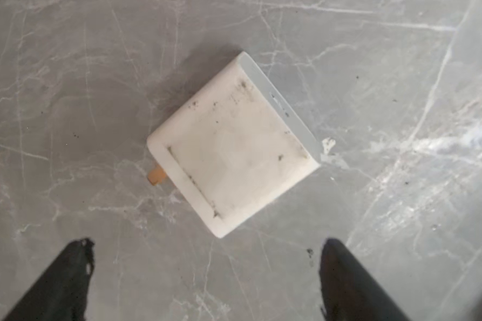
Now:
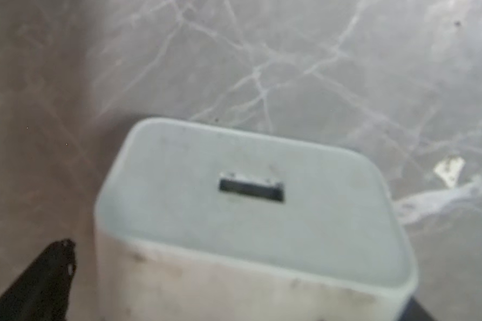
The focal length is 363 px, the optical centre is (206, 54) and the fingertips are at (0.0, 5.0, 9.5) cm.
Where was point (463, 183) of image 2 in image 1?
[330, 154]
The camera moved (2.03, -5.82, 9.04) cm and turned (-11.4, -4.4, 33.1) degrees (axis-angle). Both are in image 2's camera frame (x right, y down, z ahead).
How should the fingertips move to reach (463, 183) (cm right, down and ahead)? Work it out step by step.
In image 1: (330, 154)
Lens distortion: small
With the camera's turn undone = (330, 154) rotated by (11.4, 4.4, -33.1) degrees = (374, -7)
Shift in y = -7 − 183 = -190 px
Pixels from centre = -7 − 54 = -61 px
Depth = (focal length × move down − pixels from centre × move ahead) / shift = (363 × (-5.82) − (-61) × 9.04) / (-190) = (-2112.66 − (-551.44)) / (-190) = -1561.22 / (-190) = 8.2 cm
Right of the camera ≈ 5.8 cm
Down from the camera ≈ 2.7 cm
Offset = (right, down, depth) − fingertips = (5.8, 2.7, 8.2) − (0.0, 5.0, 9.5) = (5.8, -2.3, -1.3) cm
Between the fingers? no
